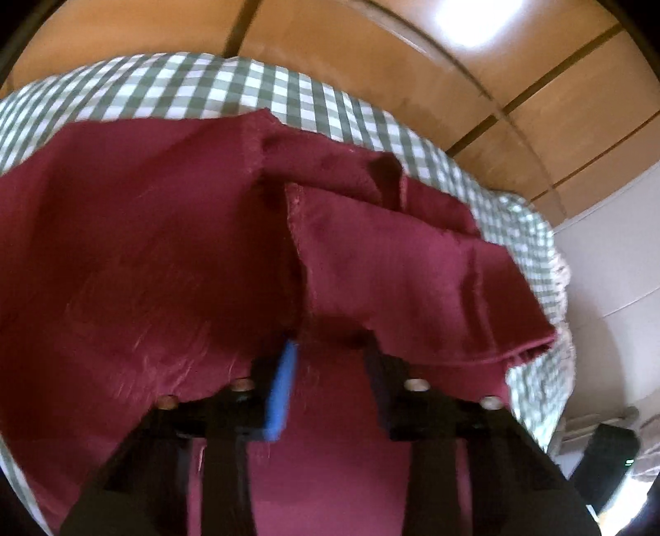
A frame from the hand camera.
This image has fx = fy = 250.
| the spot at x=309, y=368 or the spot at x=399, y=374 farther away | The spot at x=309, y=368 |
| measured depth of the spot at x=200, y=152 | 12 centimetres |
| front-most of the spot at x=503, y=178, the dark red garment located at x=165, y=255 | The dark red garment located at x=165, y=255 |
